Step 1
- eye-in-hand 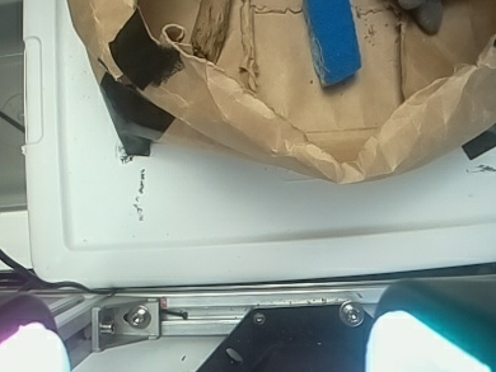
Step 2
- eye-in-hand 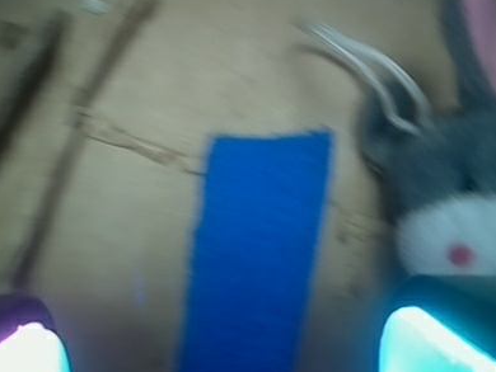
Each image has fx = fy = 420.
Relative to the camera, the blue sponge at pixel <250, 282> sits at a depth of 4.1 inches.
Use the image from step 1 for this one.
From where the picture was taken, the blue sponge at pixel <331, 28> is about 10.9 inches away.
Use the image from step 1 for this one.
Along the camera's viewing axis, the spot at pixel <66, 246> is 11.3 inches out.
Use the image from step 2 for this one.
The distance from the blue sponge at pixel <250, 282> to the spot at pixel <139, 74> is 2.4 inches.
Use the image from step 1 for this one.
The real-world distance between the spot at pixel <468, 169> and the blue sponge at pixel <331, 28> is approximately 5.2 inches.
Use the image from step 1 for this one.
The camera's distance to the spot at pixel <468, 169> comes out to 11.4 inches.
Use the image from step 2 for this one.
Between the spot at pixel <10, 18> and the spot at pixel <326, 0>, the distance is 3.4 inches.
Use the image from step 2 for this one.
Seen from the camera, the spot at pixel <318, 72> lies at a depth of 4.4 inches.
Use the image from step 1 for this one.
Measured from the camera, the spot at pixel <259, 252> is 11.2 inches away.
